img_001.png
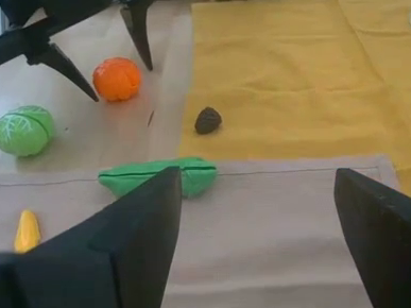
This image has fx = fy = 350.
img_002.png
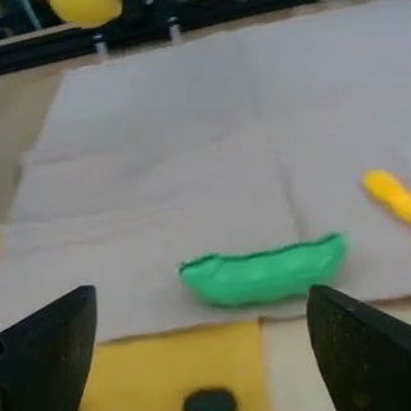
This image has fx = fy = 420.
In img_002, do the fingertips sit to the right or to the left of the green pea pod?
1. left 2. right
1. left
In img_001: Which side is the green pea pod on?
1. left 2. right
1. left
